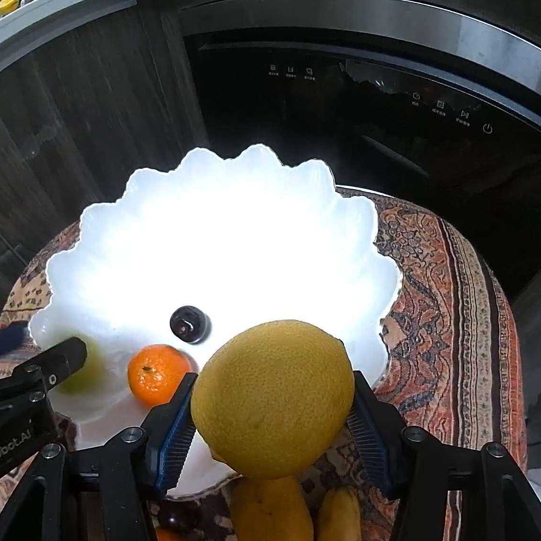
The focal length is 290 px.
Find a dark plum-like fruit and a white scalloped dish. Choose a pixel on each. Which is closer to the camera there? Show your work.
Dark plum-like fruit: pixel (190, 325), depth ≈ 20.9 cm
White scalloped dish: pixel (248, 239), depth ≈ 26.3 cm
Depths: 20.9 < 26.3
Closer to the camera: dark plum-like fruit
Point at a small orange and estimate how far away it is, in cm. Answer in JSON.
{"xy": [158, 368], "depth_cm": 17.9}
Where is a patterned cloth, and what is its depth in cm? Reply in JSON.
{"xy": [454, 372], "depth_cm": 19.3}
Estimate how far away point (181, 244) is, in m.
0.27
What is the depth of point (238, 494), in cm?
15.0
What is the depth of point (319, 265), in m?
0.23
